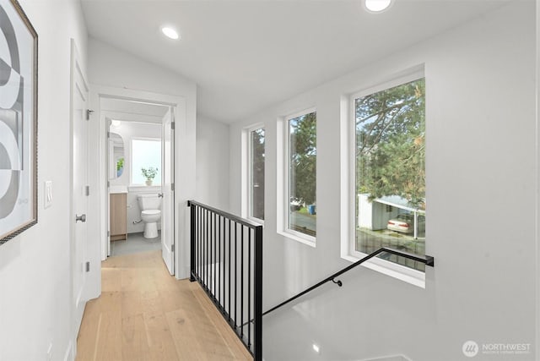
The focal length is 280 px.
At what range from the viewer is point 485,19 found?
1525 mm

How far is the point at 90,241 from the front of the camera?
8.89 feet

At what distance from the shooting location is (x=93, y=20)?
2.41m

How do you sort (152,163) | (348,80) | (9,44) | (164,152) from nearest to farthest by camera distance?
(9,44) → (348,80) → (164,152) → (152,163)

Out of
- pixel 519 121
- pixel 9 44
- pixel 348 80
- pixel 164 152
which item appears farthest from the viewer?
pixel 164 152

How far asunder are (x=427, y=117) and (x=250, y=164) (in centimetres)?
300

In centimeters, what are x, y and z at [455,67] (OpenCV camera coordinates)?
(113, -69, 168)

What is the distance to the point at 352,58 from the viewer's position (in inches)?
86.5

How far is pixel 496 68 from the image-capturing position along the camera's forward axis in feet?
4.92

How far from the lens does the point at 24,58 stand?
872 millimetres

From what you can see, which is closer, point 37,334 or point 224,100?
point 37,334

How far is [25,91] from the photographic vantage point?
2.90 ft

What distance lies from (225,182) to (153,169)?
6.12ft

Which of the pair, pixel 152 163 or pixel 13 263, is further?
pixel 152 163

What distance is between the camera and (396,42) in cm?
191

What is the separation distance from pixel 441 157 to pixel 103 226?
3964mm

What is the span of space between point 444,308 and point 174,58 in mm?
3113

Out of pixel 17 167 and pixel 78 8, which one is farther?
pixel 78 8

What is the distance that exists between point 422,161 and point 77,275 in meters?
2.75

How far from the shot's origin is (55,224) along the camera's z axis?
4.62 ft

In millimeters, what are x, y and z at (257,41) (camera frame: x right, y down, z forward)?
(-102, -1155, 2283)

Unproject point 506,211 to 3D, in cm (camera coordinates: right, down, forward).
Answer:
(127, 17, 147)

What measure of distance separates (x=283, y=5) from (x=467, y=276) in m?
2.05
